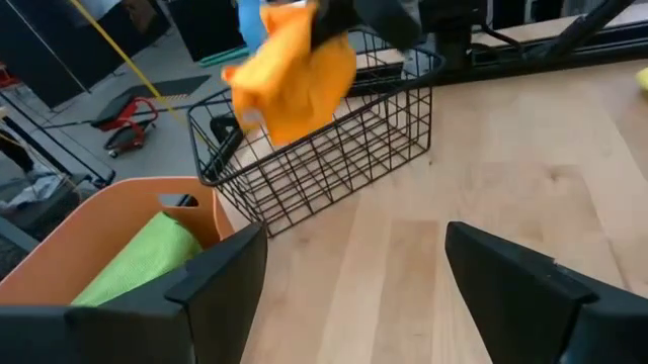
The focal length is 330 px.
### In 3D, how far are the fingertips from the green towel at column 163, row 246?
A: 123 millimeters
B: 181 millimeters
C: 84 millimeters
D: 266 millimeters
D

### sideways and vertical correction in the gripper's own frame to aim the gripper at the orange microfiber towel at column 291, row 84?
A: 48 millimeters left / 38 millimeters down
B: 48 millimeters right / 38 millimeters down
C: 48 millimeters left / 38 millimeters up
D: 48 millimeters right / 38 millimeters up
C

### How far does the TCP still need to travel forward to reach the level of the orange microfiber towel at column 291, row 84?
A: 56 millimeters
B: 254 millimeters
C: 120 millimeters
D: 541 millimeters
B

